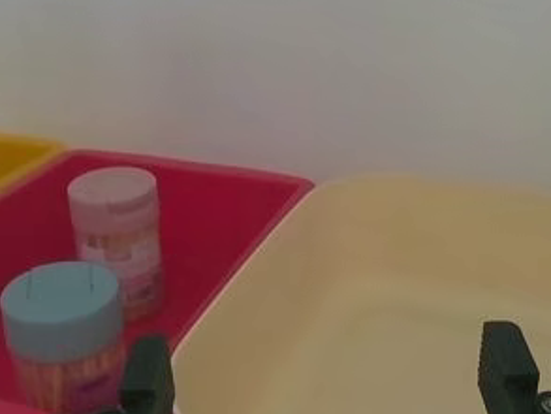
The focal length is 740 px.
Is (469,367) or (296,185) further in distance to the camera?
(296,185)

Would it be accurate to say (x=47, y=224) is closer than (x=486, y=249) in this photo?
No

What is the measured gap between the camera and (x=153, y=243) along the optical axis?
0.422 m

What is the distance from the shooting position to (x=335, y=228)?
0.443 meters

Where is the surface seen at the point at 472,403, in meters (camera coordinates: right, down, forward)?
(0.100, 0.099, 0.372)

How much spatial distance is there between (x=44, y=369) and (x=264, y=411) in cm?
11.3

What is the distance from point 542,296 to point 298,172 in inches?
7.45

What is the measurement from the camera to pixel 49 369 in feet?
1.000

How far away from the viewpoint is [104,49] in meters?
0.545

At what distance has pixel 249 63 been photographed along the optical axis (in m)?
0.509

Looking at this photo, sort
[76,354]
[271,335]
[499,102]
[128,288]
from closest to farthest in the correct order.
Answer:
1. [76,354]
2. [271,335]
3. [128,288]
4. [499,102]

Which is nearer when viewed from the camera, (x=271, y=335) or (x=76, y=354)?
(x=76, y=354)

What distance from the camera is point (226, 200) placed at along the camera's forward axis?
46.2 cm

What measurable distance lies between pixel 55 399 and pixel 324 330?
16.5cm

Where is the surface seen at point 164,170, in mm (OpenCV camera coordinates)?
(-70, -23, 473)

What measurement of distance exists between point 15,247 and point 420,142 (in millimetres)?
264

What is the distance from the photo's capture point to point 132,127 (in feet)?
1.853

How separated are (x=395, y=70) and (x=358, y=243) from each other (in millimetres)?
116

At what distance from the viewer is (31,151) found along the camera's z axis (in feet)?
1.670

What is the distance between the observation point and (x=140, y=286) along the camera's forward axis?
42.4 centimetres

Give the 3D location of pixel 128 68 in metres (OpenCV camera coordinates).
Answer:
(-0.107, -0.102, 0.545)

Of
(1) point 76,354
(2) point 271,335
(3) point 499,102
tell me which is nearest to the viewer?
(1) point 76,354
